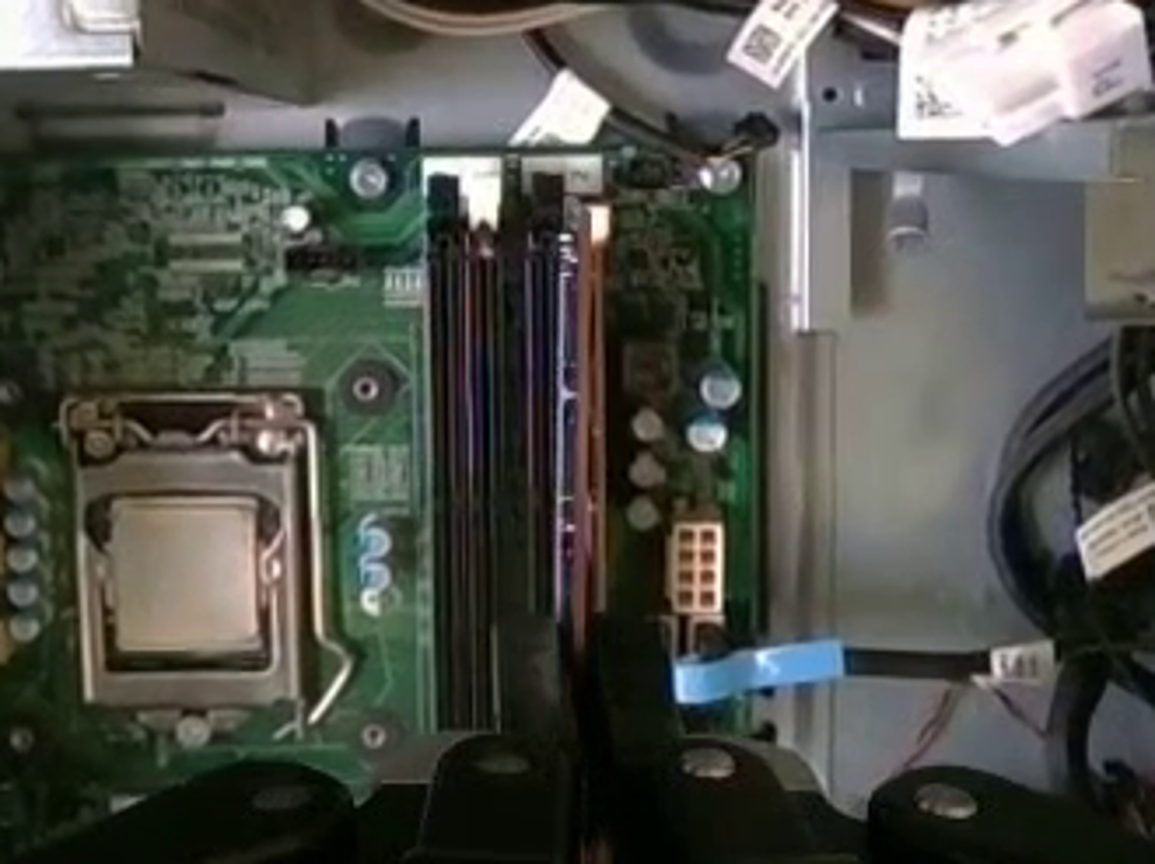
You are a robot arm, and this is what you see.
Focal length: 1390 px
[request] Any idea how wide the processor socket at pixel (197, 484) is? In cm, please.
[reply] approx. 4.6 cm
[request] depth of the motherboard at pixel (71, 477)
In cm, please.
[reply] approx. 28.8 cm
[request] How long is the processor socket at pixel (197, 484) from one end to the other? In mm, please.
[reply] approx. 66 mm
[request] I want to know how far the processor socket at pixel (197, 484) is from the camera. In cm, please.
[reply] approx. 28.5 cm
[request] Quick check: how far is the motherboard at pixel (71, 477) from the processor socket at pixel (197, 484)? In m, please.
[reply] approx. 0.027 m
